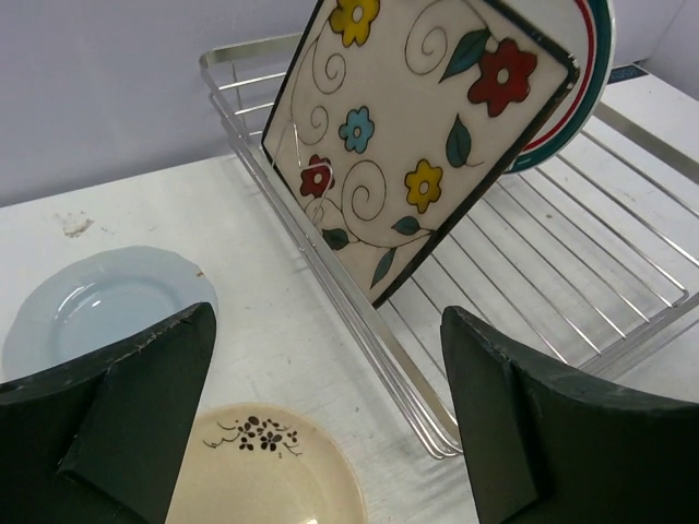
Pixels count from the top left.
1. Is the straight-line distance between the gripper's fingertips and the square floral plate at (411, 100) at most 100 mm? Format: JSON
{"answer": false}
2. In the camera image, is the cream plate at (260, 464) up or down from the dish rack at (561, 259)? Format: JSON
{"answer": "down"}
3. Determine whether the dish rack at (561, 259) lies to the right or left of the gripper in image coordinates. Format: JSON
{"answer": "right"}
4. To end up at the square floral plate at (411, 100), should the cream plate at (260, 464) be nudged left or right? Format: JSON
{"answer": "right"}
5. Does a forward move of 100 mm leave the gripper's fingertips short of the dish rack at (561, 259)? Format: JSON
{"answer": true}
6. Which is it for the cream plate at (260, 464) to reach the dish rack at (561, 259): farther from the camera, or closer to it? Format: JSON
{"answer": "farther"}
